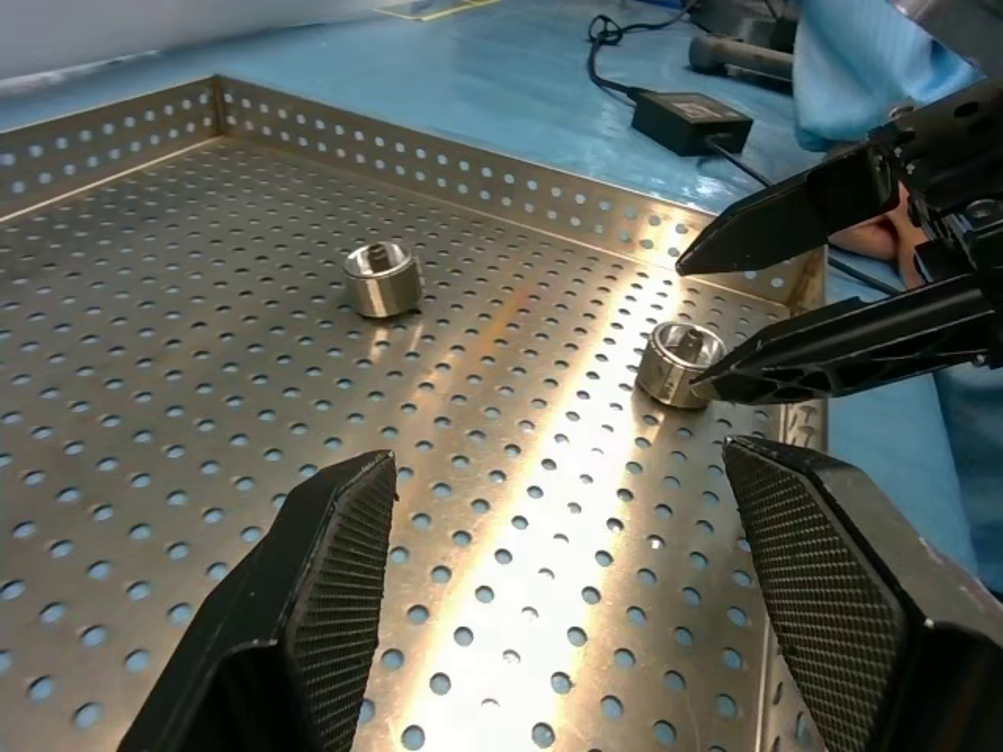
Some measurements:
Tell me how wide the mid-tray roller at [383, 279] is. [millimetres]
around 32 mm
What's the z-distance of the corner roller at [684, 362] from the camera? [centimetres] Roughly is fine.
around 25 cm
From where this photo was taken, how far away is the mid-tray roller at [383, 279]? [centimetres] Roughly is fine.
around 27 cm
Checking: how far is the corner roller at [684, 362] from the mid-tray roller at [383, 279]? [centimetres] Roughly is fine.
around 13 cm
